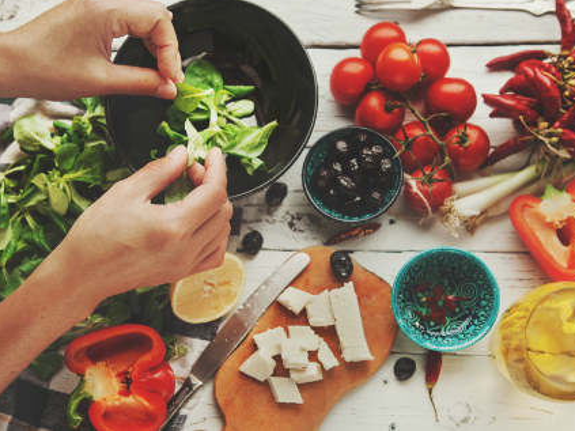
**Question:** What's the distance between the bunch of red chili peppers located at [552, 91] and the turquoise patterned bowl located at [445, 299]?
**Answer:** 0.190 m

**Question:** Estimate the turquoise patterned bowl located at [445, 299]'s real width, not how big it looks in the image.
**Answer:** 0.088 m

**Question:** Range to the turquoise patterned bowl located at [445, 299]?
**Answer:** 0.504 m

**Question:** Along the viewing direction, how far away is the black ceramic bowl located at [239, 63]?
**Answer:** 0.502 m

